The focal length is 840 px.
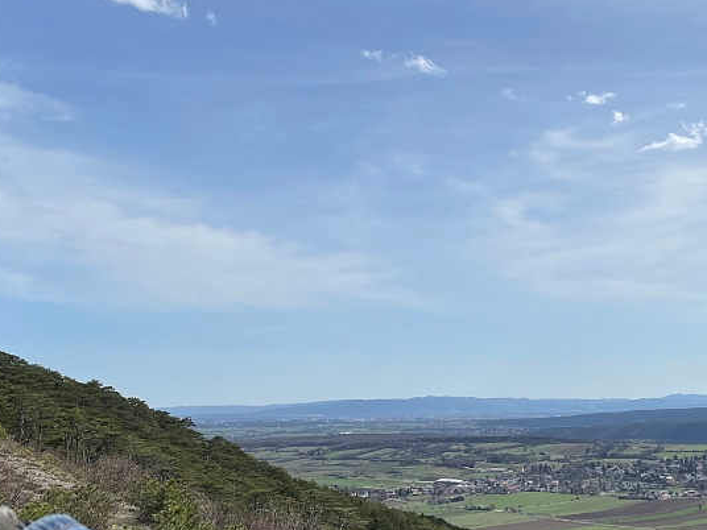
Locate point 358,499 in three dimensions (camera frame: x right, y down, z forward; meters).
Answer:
(0.16, 9.69, 34.60)

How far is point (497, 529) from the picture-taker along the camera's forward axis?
50.0 m

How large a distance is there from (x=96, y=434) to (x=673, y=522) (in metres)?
41.9

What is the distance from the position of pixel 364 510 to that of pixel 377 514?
51 centimetres

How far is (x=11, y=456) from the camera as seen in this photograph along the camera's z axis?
19.0 m

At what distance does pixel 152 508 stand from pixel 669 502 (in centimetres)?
6206

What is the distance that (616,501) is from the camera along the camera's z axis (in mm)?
71579

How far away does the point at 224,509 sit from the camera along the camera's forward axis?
69.6ft

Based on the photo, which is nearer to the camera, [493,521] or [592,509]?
[493,521]

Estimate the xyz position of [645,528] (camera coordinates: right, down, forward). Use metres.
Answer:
(18.07, 16.35, 52.72)

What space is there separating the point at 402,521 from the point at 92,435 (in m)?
11.8

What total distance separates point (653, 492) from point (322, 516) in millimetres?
60393

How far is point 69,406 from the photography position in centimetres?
2817

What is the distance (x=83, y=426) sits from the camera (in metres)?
26.2

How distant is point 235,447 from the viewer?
1359 inches

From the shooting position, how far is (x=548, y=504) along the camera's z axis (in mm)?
69183

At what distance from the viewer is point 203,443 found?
3301 cm

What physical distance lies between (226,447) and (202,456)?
9.95 feet

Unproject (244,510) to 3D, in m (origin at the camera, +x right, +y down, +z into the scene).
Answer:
(-2.89, 6.51, 21.99)
